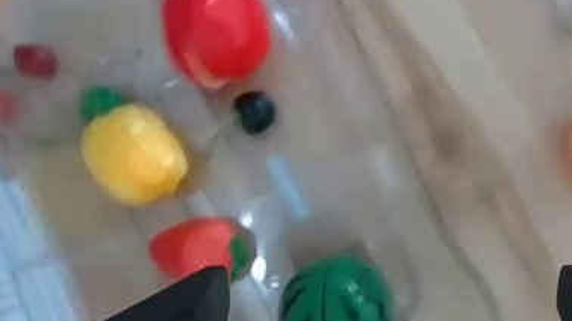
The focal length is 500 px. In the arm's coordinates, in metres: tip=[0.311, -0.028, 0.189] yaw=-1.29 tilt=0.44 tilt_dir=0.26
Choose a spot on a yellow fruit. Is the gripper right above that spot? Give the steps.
Yellow fruit: at (133, 152)
Spot straight below the gripper: (374, 257)
Offset right in the image ≈ -0.130 m
Offset up in the image ≈ 0.056 m
Image right, in the arm's axes = (cos(yaw), sin(yaw)) = (cos(-1.29), sin(-1.29)) = (0.277, -0.961)
Image up, in the arm's axes = (-sin(yaw), cos(yaw)) = (0.961, 0.277)
Move = offset right · image right + offset up · image up = -0.130 · (0.277, -0.961) + 0.056 · (0.961, 0.277) = (0.018, 0.140) m
Target = tip + move = (0.311, -0.028) + (0.018, 0.140) = (0.329, 0.112) m
Length of the move = √(0.018² + 0.140²) = 0.141 m
Lined up (within 0.02 m)? 0.141 ≥ 0.02, so no
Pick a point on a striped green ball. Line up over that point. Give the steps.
Striped green ball: at (338, 309)
Spot straight below the gripper: (374, 257)
Offset right in the image ≈ -0.021 m
Offset up in the image ≈ -0.024 m
Image right, in the arm's axes = (cos(yaw), sin(yaw)) = (cos(-1.29), sin(-1.29)) = (0.277, -0.961)
Image up, in the arm's axes = (-sin(yaw), cos(yaw)) = (0.961, 0.277)
Move = offset right · image right + offset up · image up = -0.021 · (0.277, -0.961) + (-0.024) · (0.961, 0.277) = (-0.029, 0.014) m
Target = tip + move = (0.311, -0.028) + (-0.029, 0.014) = (0.282, -0.014) m
Length of the move = √((-0.029)² + 0.014²) = 0.032 m
Lined up before the move (within 0.02 m)? 0.032 ≥ 0.02, so no
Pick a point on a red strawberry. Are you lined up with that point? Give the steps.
Red strawberry: at (195, 247)
Spot straight below the gripper: (374, 257)
Offset right in the image ≈ -0.096 m
Offset up in the image ≈ 0.006 m
Image right, in the arm's axes = (cos(yaw), sin(yaw)) = (cos(-1.29), sin(-1.29)) = (0.277, -0.961)
Image up, in the arm's axes = (-sin(yaw), cos(yaw)) = (0.961, 0.277)
Move = offset right · image right + offset up · image up = -0.096 · (0.277, -0.961) + 0.006 · (0.961, 0.277) = (-0.021, 0.094) m
Target = tip + move = (0.311, -0.028) + (-0.021, 0.094) = (0.290, 0.066) m
Length of the move = √((-0.021)² + 0.094²) = 0.096 m
Lined up (within 0.02 m)? 0.096 ≥ 0.02, so no
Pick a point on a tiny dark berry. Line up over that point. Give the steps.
Tiny dark berry: at (254, 112)
Spot straight below the gripper: (374, 257)
Offset right in the image ≈ -0.071 m
Offset up in the image ≈ 0.084 m
Image right, in the arm's axes = (cos(yaw), sin(yaw)) = (cos(-1.29), sin(-1.29)) = (0.277, -0.961)
Image up, in the arm's axes = (-sin(yaw), cos(yaw)) = (0.961, 0.277)
Move = offset right · image right + offset up · image up = -0.071 · (0.277, -0.961) + 0.084 · (0.961, 0.277) = (0.061, 0.091) m
Target = tip + move = (0.311, -0.028) + (0.061, 0.091) = (0.372, 0.063) m
Length of the move = √(0.061² + 0.091²) = 0.110 m
Lined up before the move (within 0.02 m)? 0.110 ≥ 0.02, so no
